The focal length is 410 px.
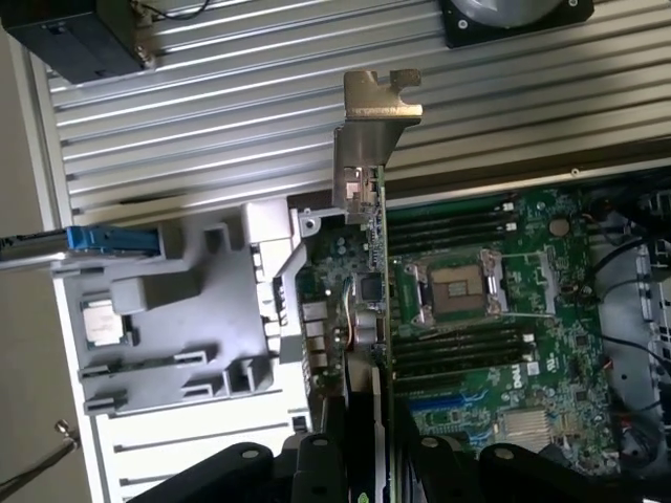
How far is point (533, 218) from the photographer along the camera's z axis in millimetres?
430

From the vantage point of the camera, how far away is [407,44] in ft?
1.512

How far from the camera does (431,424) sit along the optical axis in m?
0.440

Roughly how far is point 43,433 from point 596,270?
1689 millimetres

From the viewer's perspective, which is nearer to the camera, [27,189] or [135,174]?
[135,174]

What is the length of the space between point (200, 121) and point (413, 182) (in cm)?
29.6

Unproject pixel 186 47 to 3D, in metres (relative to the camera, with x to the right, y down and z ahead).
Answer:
(-0.172, -0.241, 0.472)

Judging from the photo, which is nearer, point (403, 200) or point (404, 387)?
point (403, 200)

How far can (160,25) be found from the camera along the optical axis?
0.472 metres

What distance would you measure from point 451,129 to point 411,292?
188mm

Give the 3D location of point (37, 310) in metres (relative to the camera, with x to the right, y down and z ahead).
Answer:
(-1.002, 0.183, 1.374)

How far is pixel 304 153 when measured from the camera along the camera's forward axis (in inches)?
18.26

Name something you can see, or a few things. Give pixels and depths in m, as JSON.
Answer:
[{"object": "large green motherboard", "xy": [493, 325], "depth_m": 0.432}, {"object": "gpu", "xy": [369, 315], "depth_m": 0.139}]

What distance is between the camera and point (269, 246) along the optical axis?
297mm

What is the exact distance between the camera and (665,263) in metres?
0.402

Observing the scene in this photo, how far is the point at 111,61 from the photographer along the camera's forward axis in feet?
1.434

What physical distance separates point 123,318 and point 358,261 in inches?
10.63

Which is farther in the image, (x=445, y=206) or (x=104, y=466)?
(x=104, y=466)
